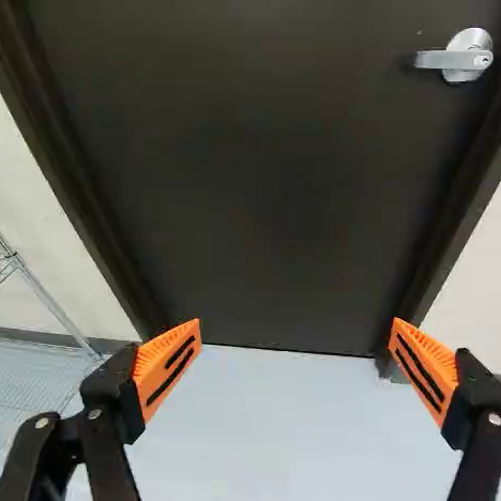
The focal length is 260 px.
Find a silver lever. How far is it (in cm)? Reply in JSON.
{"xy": [466, 58], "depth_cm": 39.8}
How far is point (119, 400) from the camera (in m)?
0.107
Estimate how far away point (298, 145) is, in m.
0.566
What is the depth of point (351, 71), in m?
0.474
